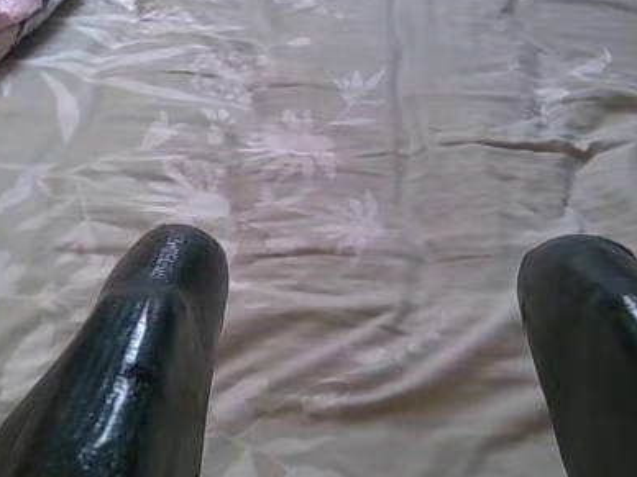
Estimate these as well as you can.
Pixel [273, 231] is how far from the camera? Answer: Approximately 494 mm
I'd like to know the distance between pixel [283, 423] and pixel [327, 346]. Answer: Approximately 60 mm
Does pixel [327, 346] fall at a range of less than 300 mm from the camera? Yes or no? Answer: No
